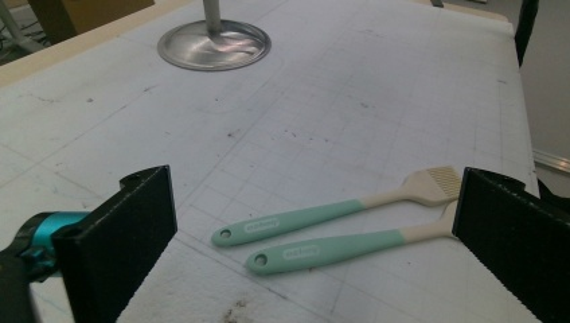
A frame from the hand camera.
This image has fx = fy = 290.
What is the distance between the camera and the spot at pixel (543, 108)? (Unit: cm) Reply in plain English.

About 121.8 centimetres.

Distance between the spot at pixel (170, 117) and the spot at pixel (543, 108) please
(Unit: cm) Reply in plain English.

That's roughly 153.2 centimetres.

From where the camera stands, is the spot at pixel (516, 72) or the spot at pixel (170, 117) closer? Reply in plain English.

The spot at pixel (170, 117), by the look of it.

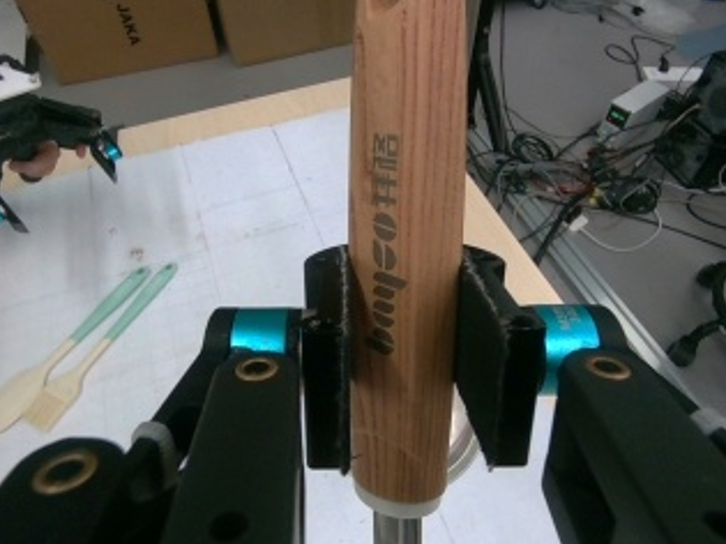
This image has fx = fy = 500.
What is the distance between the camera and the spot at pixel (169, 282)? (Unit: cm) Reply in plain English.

About 53.9 centimetres.

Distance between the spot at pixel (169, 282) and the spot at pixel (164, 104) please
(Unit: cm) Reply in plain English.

That's roughly 147.7 centimetres.

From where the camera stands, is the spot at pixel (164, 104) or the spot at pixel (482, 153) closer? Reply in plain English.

The spot at pixel (482, 153), by the look of it.

